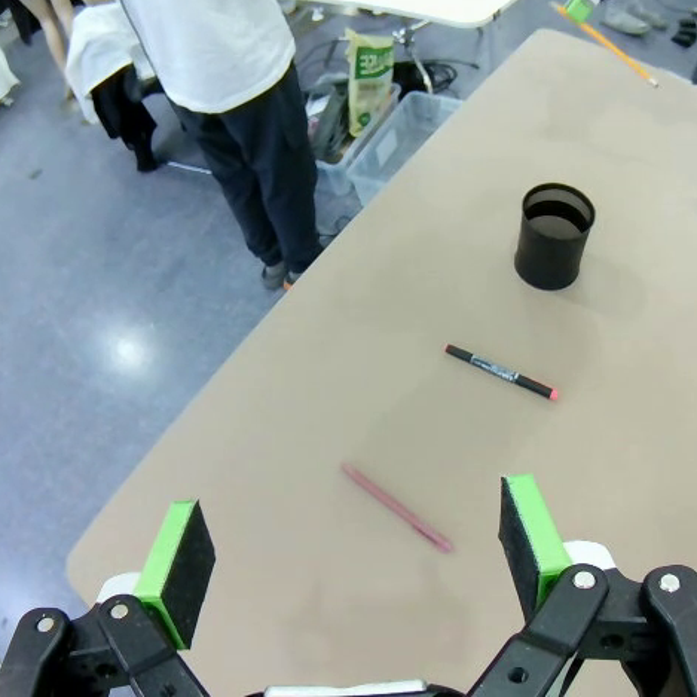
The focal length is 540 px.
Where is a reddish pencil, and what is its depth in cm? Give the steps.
Position in the image: (397, 506)
Edges: (342, 466), (451, 551)
Size in the image = √((451 - 342)² + (551 - 466)²) = 138 px
Actual size ≈ 14.3 cm
Depth = focal length · actual size / size in the image = 540 · 14.3 / 138 = 56.0 cm
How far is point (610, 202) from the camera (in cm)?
65.6
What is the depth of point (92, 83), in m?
1.840
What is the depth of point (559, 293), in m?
0.609
